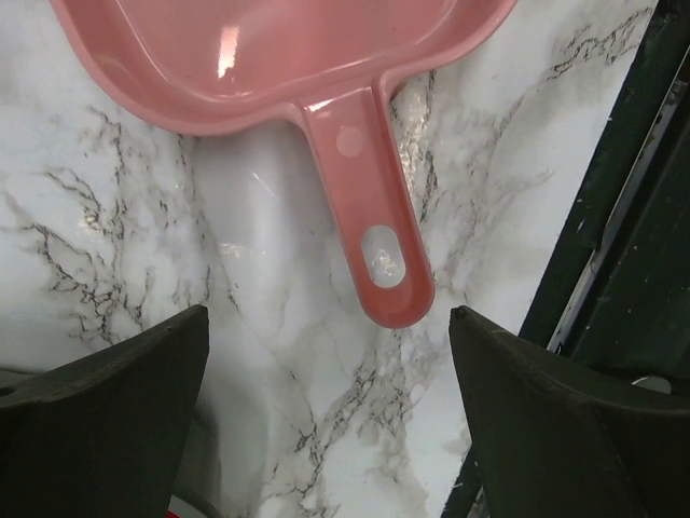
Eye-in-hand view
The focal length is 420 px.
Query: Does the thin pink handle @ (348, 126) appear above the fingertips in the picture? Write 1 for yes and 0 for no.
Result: 1
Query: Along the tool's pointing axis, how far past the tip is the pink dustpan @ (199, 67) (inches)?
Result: 2.7 in
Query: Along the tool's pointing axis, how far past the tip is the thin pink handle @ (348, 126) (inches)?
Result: 1.4 in
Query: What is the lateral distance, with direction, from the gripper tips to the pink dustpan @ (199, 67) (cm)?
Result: left: 4.6 cm
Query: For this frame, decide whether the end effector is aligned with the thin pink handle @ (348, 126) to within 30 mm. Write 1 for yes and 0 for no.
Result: 0
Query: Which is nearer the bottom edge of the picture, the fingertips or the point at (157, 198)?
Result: the fingertips
